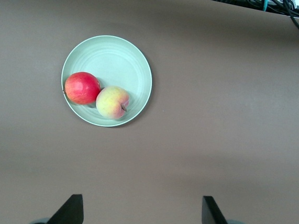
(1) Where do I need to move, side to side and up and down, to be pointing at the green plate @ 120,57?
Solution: The offset is 0.083 m to the left and 0.194 m up.
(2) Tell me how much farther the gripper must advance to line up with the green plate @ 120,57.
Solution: The green plate @ 120,57 is 0.385 m ahead.
